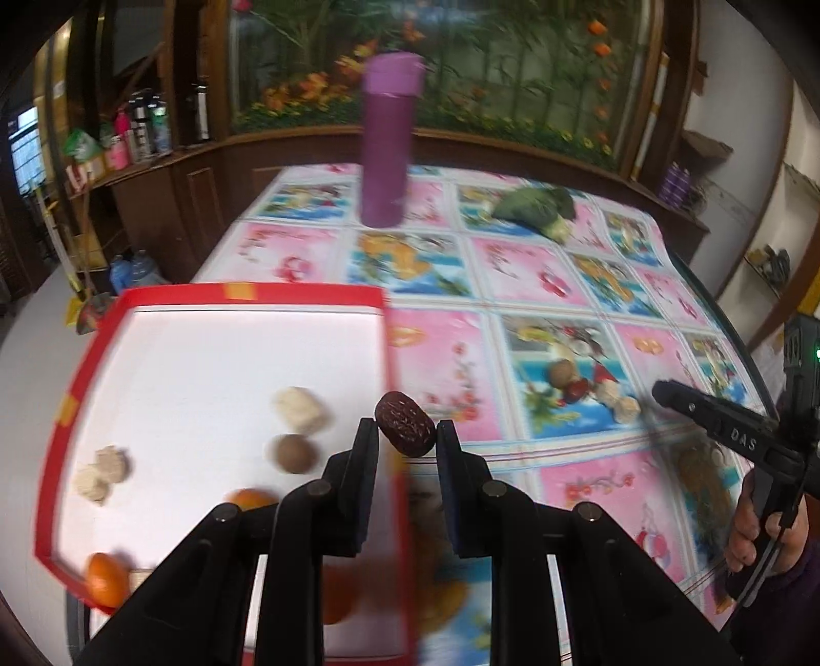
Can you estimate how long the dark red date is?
~28 millimetres

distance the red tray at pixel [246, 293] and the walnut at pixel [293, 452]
~146 millimetres

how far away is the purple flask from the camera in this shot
~290 millimetres

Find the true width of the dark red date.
~18 millimetres

